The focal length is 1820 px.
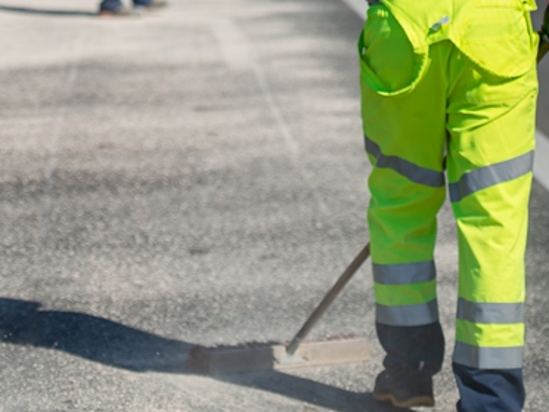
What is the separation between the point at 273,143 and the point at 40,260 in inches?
99.6

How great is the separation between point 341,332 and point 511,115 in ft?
4.67

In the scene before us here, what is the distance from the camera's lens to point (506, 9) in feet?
16.4

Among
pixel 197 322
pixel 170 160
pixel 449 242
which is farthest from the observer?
pixel 170 160

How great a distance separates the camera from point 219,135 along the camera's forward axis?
378 inches

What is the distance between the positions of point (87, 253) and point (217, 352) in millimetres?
1619

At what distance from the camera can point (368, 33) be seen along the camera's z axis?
5.13 m

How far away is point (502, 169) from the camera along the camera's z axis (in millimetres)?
4996

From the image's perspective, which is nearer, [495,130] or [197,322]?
[495,130]

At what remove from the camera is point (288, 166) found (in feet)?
29.0

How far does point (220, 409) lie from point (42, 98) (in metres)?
5.66

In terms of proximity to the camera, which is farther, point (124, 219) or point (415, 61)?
point (124, 219)

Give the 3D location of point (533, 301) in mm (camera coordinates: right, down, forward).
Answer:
(914, 339, 6594)

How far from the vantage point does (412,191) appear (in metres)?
5.19

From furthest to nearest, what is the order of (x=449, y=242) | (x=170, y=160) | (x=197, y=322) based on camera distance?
(x=170, y=160), (x=449, y=242), (x=197, y=322)

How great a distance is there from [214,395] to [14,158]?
376 cm

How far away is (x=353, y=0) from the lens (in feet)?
50.6

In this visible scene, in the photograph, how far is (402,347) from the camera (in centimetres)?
528

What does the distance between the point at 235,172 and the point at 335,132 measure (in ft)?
3.73

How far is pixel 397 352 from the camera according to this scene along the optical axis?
5.29 m

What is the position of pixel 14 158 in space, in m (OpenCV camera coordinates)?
(-1.29, -0.23, 8.98)

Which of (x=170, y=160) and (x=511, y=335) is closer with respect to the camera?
(x=511, y=335)

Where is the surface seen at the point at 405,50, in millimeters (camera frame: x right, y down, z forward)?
(352, -420, 4972)
